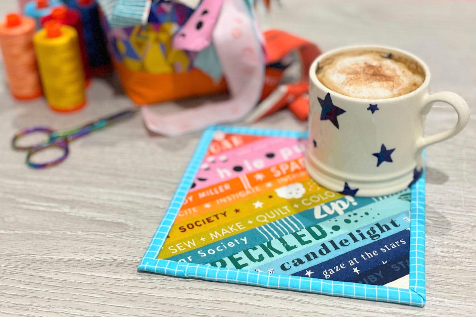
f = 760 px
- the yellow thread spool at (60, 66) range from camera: 721 mm
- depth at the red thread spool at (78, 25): 763 mm
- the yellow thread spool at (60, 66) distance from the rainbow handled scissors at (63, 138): 70 mm
